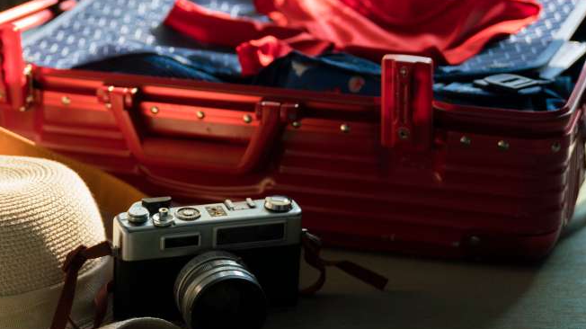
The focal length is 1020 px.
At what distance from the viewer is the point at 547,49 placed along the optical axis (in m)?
1.05

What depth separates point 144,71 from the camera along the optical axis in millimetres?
1066

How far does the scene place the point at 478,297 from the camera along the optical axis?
93 centimetres

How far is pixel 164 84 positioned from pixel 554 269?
413mm

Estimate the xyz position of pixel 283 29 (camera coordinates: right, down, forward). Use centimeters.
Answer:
(-1, -15, 115)

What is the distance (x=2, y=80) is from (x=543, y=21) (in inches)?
23.2

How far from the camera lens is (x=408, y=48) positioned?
1123 millimetres

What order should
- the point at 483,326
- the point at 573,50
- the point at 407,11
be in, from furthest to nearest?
1. the point at 407,11
2. the point at 573,50
3. the point at 483,326

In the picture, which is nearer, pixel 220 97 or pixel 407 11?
pixel 220 97

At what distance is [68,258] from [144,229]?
2.5 inches

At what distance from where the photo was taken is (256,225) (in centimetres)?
82

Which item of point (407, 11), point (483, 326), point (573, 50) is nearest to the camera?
point (483, 326)

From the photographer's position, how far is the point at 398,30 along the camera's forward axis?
1.21 m

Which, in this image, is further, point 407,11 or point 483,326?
point 407,11

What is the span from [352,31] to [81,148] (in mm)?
338

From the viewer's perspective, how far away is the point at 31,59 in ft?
3.57

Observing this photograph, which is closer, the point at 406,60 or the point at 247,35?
the point at 406,60

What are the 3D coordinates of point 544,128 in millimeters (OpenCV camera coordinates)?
(215, -31, 888)

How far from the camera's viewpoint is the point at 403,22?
1.22m

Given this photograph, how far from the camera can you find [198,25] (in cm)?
119

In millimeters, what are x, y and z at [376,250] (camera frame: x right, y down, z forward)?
(81, 84, 1017)

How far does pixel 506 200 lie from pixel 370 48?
10.1 inches

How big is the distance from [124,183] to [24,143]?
0.11 m
